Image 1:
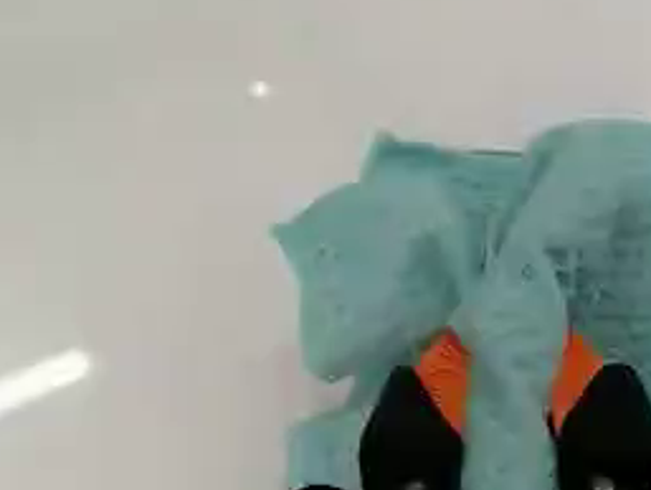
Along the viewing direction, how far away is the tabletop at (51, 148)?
343 millimeters
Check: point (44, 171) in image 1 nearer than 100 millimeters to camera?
No
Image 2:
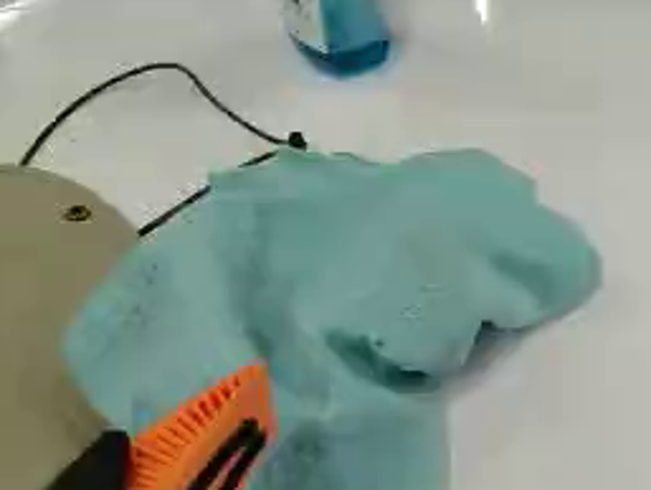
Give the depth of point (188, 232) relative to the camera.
298 millimeters
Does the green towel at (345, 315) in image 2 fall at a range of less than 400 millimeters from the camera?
Yes
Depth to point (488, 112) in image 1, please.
287 millimeters
